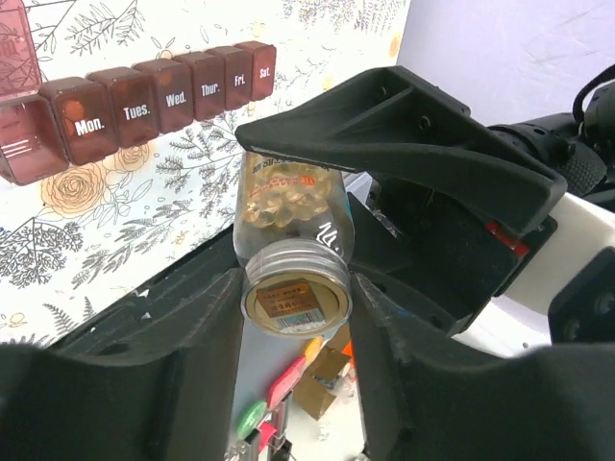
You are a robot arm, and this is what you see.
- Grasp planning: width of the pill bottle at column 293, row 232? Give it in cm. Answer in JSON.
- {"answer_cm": 4.8}
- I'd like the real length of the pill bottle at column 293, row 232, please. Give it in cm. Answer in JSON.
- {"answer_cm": 7.1}
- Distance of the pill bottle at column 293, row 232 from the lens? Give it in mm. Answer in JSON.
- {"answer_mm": 138}
